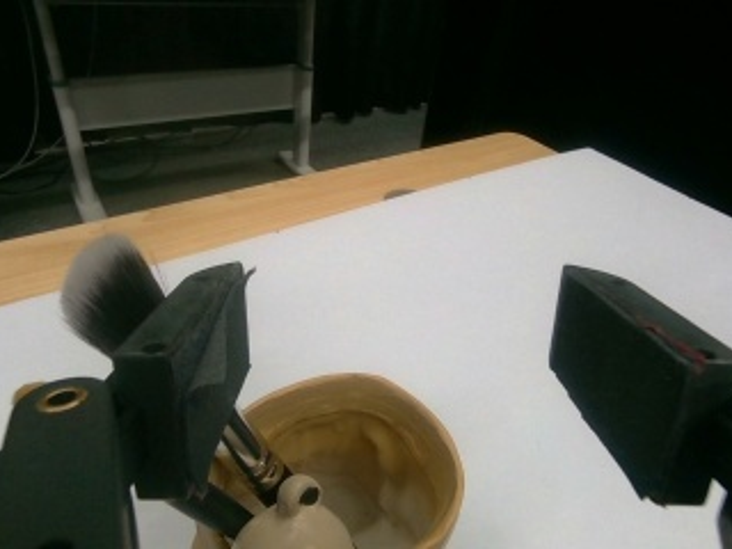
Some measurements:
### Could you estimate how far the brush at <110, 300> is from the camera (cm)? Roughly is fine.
The depth is 9 cm.

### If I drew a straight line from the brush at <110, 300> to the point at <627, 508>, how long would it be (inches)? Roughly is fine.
Close to 9 in.

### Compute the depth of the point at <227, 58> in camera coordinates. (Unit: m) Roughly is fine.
That's 1.58 m.

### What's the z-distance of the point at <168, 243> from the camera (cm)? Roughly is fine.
About 37 cm.

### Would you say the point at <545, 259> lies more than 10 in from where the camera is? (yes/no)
Yes

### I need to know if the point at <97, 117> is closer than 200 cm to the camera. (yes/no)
Yes

